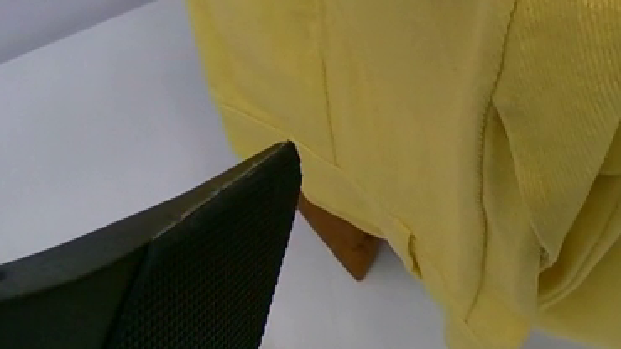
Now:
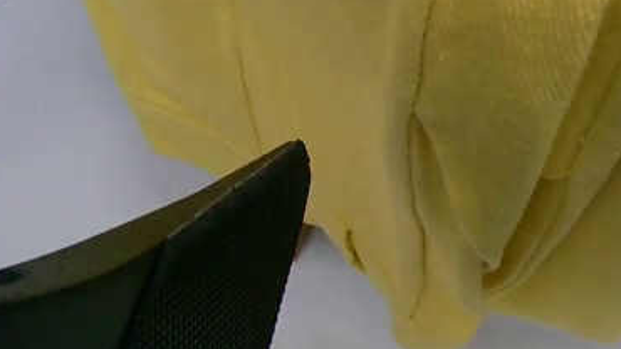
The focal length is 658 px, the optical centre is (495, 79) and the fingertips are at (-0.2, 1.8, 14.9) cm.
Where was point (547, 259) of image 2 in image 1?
[601, 263]
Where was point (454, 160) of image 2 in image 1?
[524, 146]
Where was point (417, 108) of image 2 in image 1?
[494, 97]
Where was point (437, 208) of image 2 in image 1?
[503, 200]
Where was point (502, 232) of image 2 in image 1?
[564, 220]
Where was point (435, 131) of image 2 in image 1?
[509, 118]
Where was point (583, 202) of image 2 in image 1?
out of view
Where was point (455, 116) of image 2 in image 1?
[530, 103]
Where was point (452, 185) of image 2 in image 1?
[521, 170]
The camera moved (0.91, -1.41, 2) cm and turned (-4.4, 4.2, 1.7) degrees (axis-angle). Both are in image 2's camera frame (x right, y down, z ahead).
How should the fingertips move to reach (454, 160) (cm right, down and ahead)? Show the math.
Same point in image 1: (524, 146)
Lens distortion: small
Without the rotation = (524, 146) rotated by (4.4, -4.2, -1.7) degrees = (477, 95)
Disparity in y = 95 - 160 = -65 px
Pixels from centre = 95 - 79 = 16 px
Depth = (focal length * move down - pixels from centre * move ahead) / disparity = (658 * (-1.41) - 16 * 2) / (-65) = (-927.78 - 32) / (-65) = -959.78 / (-65) = 14.8 cm
Right of the camera = (x - centre x) * depth / focal length = (454 - 495) * 14.8 / 658 = -0.9 cm
Down from the camera = (y - centre y) * depth / focal length = (160 - 79) * 14.8 / 658 = 1.8 cm
From the fingertips = (right, down, depth) - fingertips = (-0.9, 1.8, 14.8) - (-0.2, 1.8, 14.9) = (-0.7, 0.0, -0.1) cm
Would the fingertips close on that exact spot? yes
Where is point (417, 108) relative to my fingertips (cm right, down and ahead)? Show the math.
Same point in image 1: (494, 97)
Lens distortion: small
Without the rotation = (494, 97) rotated by (4.4, -4.2, -1.7) degrees = (445, 47)
Disparity in y = 47 - 108 = -61 px
Pixels from centre = 47 - 79 = -32 px
Depth = (focal length * move down - pixels from centre * move ahead) / disparity = (658 * (-1.41) - (-32) * 2) / (-61) = (-927.78 - (-64)) / (-61) = -863.78 / (-61) = 14.2 cm
Right of the camera = (x - centre x) * depth / focal length = (417 - 495) * 14.2 / 658 = -1.7 cm
Down from the camera = (y - centre y) * depth / focal length = (108 - 79) * 14.2 / 658 = 0.6 cm
From the fingertips = (right, down, depth) - fingertips = (-1.7, 0.6, 14.2) - (-0.2, 1.8, 14.9) = (-1.5, -1.2, -0.7) cm
Would the fingertips close on that exact spot? maybe
